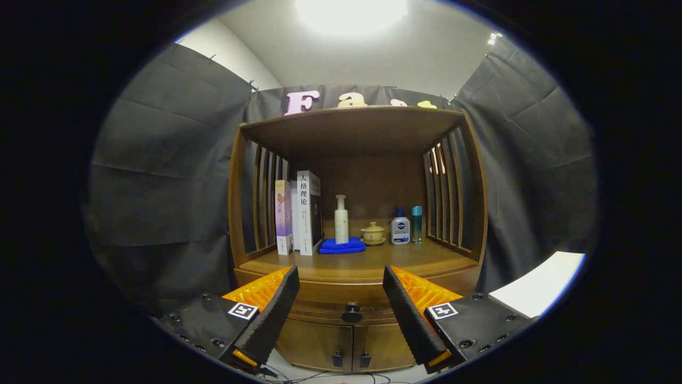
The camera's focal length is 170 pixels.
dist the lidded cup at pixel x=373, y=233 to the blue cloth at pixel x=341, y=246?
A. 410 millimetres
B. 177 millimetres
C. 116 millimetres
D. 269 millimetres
C
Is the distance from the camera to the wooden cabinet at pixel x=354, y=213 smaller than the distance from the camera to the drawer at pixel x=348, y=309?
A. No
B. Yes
A
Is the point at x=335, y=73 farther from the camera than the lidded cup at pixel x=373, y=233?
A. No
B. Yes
B
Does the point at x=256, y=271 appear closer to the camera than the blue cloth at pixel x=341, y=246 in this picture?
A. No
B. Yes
B
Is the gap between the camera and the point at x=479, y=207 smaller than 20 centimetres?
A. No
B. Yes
A
